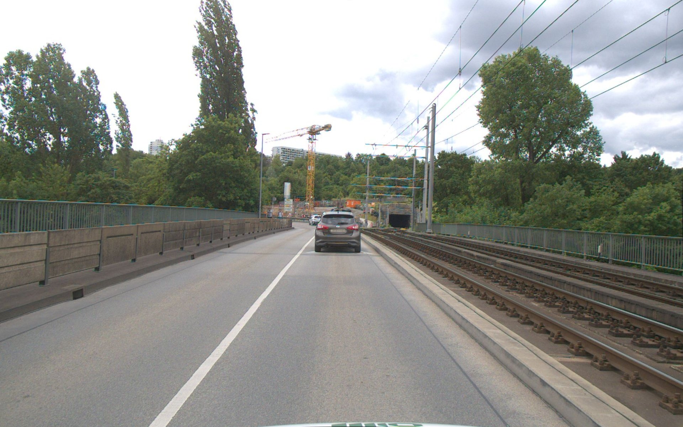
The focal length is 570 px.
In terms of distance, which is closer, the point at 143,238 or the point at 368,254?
the point at 143,238

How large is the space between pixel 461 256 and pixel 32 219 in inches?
525

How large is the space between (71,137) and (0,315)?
217 ft

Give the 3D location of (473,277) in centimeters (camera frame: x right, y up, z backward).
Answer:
(319, -162, -1450)

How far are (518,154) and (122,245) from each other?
72.3 metres

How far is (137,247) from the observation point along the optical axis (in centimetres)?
1340

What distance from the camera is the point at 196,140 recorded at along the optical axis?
179ft

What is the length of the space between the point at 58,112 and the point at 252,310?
6672 centimetres

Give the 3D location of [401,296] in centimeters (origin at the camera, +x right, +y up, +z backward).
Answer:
(99, -149, -1033)

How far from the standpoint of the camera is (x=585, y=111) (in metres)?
74.5

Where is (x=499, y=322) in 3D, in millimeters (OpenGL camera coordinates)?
(1975, -1394, -7432)

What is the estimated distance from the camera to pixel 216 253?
63.4ft

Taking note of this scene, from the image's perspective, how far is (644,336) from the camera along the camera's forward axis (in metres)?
7.76

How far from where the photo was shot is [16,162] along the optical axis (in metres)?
64.9

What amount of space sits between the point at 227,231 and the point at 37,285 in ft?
52.1

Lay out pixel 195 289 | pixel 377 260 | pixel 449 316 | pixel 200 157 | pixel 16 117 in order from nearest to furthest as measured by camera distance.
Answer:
1. pixel 449 316
2. pixel 195 289
3. pixel 377 260
4. pixel 200 157
5. pixel 16 117

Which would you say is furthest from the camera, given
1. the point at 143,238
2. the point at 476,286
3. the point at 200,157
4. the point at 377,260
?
the point at 200,157

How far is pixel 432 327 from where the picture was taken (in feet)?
25.2

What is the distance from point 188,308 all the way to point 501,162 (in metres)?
73.6

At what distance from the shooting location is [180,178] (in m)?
55.2

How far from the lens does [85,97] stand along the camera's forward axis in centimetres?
6897

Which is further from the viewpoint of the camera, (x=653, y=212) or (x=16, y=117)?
(x=16, y=117)

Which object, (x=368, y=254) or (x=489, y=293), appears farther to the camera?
(x=368, y=254)
